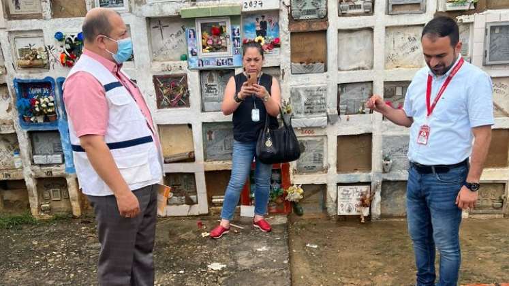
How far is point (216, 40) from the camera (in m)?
3.785
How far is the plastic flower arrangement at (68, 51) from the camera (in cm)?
381.6
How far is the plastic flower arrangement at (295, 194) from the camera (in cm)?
402.3
